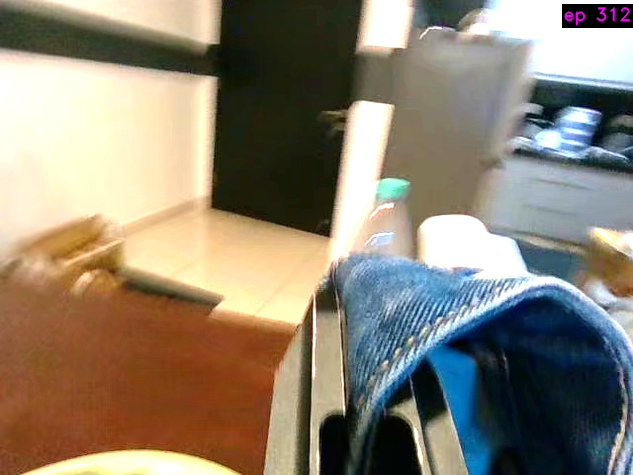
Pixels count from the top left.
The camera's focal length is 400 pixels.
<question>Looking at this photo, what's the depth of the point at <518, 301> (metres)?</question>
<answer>Looking through the camera, the point at <518, 301> is about 0.063 meters away.</answer>
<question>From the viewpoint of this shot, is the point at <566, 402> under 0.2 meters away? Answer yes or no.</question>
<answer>Yes.</answer>
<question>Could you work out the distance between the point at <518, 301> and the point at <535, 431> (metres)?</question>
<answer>The straight-line distance between the point at <518, 301> and the point at <535, 431> is 0.044 meters.</answer>
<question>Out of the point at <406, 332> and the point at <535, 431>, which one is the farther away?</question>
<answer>Between the point at <406, 332> and the point at <535, 431>, the greater distance from the camera belongs to the point at <535, 431>.</answer>
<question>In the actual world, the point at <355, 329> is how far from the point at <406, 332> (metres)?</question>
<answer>The segment joining the point at <355, 329> and the point at <406, 332> has a length of 0.011 meters.</answer>
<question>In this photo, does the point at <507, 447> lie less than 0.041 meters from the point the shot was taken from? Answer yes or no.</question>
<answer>No.</answer>
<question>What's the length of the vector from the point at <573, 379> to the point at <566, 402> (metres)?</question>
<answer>The estimated distance from the point at <566, 402> to the point at <573, 379> is 0.006 meters.</answer>
